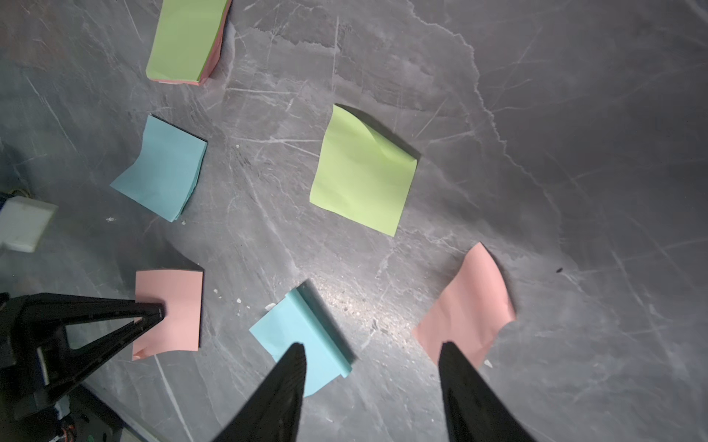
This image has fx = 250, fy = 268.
1. How far back from the lens is the spot at pixel (500, 236)? Tell me briefly.
Its depth is about 16.6 cm.
2. how far the spot at pixel (500, 236) from the loose pink page at (468, 305)
Tell me briefly.
That's roughly 4.8 cm.
3. Could you check which is nearer to the camera, the spot at pixel (266, 69) or the spot at pixel (598, 197)? Tell me briefly.
The spot at pixel (598, 197) sits closer.
4. Which has the larger distance to the camera, the spot at pixel (262, 125) or the spot at pixel (559, 303)? Tell me briefly.
Farther: the spot at pixel (262, 125)
5. Pick the farther one: the spot at pixel (175, 175) or the loose pink page at (468, 305). Tell me briefly.
The spot at pixel (175, 175) is the more distant one.
6. Guess how far the spot at pixel (614, 405) is from the lens. Tell me briefly.
That's 15.5 cm.
